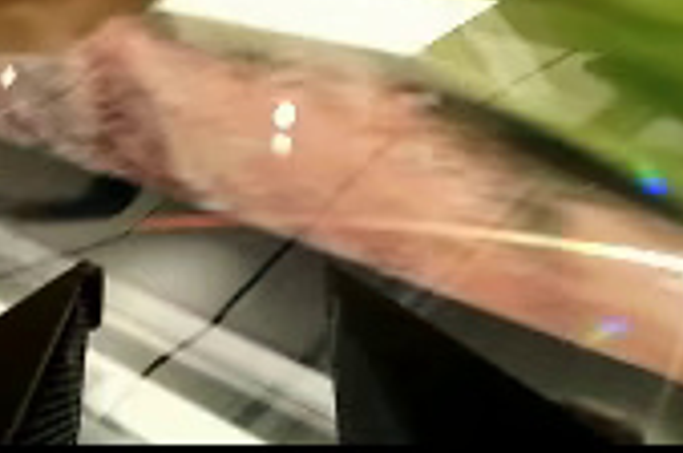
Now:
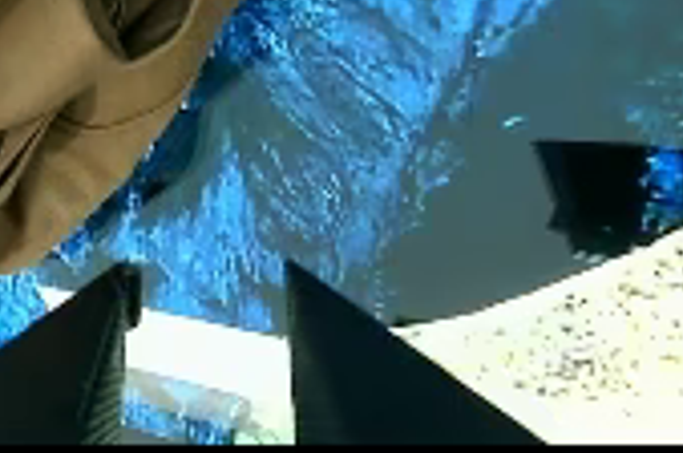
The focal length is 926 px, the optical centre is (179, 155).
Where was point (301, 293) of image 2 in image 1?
on the gripper
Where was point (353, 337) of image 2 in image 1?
on the gripper
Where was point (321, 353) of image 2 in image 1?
on the gripper
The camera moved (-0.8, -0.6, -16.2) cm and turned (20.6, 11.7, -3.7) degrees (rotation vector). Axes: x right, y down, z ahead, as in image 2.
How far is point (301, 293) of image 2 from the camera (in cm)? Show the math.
In image 1: it moves with the camera, so can't triangulate
Depth by eye ≈ 15.1 cm
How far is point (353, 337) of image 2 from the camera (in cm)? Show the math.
In image 1: it moves with the camera, so can't triangulate
Depth by eye ≈ 13.2 cm
